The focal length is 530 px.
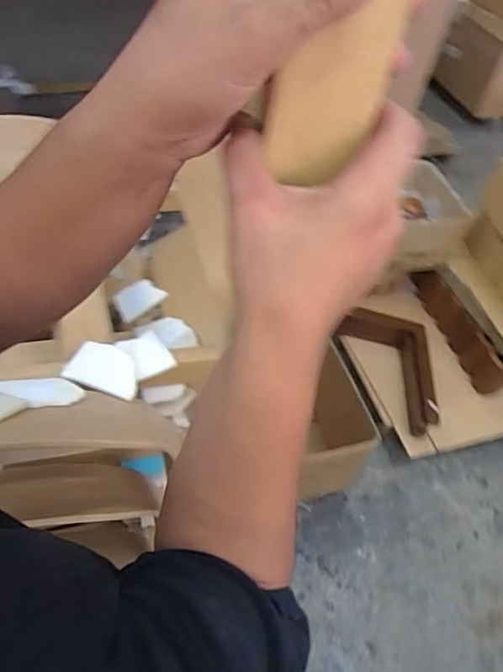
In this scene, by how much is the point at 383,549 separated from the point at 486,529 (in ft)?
1.21

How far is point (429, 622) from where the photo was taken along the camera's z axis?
157.4 cm

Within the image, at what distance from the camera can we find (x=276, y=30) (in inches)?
8.32

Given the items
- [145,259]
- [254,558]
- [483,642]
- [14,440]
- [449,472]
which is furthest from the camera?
[449,472]

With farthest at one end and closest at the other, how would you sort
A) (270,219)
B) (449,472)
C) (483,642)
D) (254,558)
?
(449,472) > (483,642) > (254,558) > (270,219)

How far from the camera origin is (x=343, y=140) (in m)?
0.27

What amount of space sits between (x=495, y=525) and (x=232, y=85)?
1.88 metres

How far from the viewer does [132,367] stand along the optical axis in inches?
32.73

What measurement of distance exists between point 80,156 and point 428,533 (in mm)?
1771

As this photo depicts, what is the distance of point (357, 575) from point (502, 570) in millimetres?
481

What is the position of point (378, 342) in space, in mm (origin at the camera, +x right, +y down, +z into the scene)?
(491, 24, 2039)

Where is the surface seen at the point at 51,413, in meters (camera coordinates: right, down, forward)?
(-0.268, 0.103, 0.709)

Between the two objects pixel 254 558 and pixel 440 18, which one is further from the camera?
pixel 440 18

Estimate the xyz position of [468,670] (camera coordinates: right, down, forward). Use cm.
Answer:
(60.5, 93.0, 147.2)

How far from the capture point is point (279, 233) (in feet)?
0.86

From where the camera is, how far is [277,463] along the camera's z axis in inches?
12.58

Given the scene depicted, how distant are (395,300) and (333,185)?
2032mm

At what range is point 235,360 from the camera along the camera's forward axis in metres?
0.31

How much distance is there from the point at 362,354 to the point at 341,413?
0.54 meters

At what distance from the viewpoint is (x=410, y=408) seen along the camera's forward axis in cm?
183.7

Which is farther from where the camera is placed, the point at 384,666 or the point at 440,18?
the point at 440,18

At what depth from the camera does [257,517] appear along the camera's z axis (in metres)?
0.34

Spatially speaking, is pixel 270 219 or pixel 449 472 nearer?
pixel 270 219
